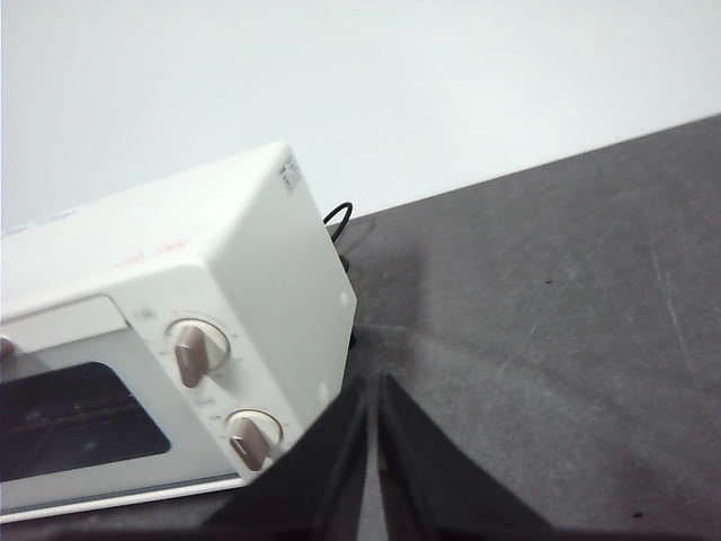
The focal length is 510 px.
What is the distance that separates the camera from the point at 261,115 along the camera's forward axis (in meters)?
0.717

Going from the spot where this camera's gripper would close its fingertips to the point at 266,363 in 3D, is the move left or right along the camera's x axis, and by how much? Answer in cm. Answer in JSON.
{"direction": "left", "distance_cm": 6.3}

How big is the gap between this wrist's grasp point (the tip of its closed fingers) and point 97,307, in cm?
22.9

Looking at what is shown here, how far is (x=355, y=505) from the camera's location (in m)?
0.101

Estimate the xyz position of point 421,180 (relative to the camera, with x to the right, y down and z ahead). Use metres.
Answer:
(0.077, -0.130, 0.748)

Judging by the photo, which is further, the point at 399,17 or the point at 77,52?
the point at 77,52

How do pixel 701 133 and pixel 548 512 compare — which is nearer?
pixel 548 512

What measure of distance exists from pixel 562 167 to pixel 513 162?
0.218 ft

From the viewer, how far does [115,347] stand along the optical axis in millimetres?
308

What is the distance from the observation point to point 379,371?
0.461 metres

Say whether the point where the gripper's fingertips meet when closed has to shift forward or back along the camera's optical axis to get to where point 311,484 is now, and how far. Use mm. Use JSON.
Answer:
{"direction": "back", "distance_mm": 48}

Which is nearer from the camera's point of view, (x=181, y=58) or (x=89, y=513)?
(x=89, y=513)

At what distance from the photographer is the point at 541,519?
0.067m

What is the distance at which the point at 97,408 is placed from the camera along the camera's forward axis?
34.7cm

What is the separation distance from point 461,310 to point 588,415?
17.0 centimetres

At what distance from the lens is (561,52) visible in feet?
2.097

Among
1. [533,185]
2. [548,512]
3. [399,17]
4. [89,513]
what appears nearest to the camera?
[548,512]

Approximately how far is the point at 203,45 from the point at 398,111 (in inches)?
10.65

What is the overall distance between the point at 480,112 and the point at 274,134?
0.290 meters

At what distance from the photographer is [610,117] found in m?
0.677

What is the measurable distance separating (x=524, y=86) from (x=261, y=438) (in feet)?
1.819

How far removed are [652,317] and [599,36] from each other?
39.6cm

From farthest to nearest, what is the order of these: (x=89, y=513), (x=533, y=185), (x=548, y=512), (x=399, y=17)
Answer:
(x=533, y=185), (x=399, y=17), (x=89, y=513), (x=548, y=512)

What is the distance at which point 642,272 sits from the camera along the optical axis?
1.493 ft

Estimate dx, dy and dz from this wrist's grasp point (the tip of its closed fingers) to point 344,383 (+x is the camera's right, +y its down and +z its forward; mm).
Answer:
(-24, 75, 340)

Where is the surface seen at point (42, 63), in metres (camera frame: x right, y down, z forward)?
(-0.453, -0.284, 0.703)

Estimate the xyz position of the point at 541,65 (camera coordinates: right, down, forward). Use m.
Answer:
(0.219, -0.259, 0.650)
